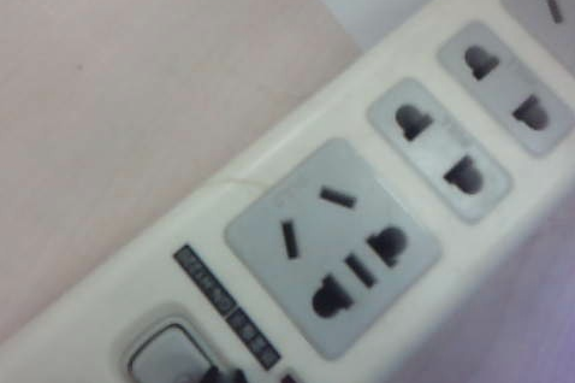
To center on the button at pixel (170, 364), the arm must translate left.
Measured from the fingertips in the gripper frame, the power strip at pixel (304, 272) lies 1 centimetre to the right, 1 centimetre up and 2 centimetres forward.
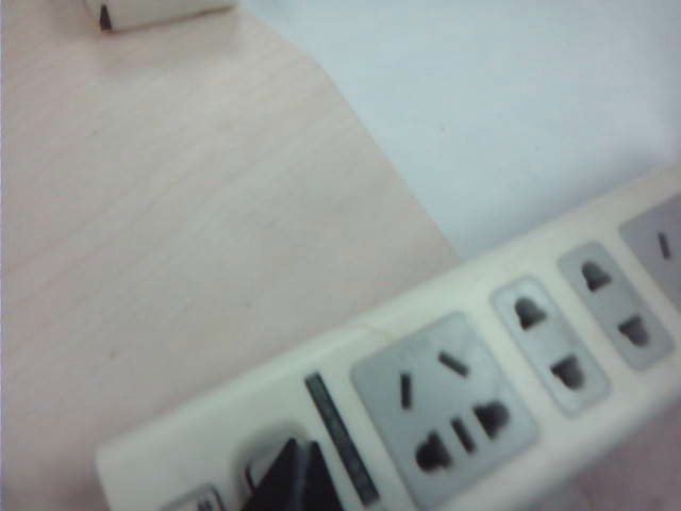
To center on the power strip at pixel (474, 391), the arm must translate right.
